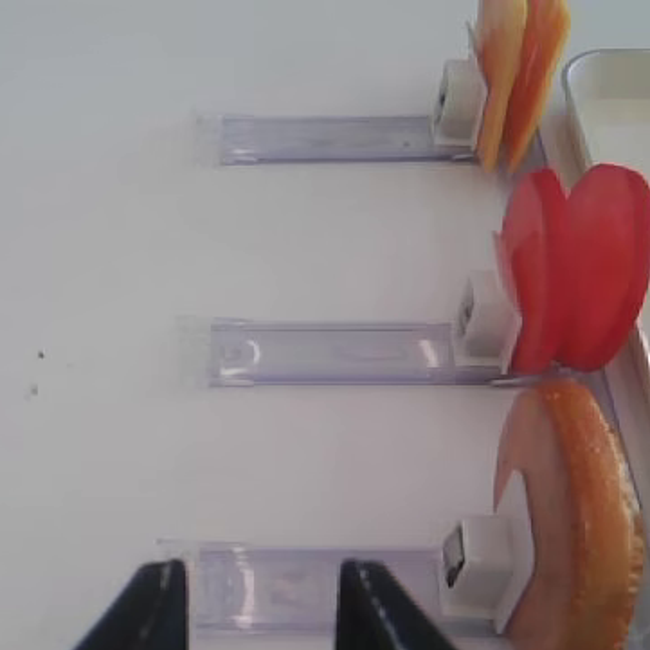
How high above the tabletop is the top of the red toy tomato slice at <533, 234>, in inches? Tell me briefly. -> It reaches 3.2 inches.
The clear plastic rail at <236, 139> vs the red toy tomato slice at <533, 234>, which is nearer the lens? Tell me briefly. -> The red toy tomato slice, I think.
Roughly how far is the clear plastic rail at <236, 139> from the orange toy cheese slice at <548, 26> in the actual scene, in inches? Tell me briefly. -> Somewhere around 6.7 inches.
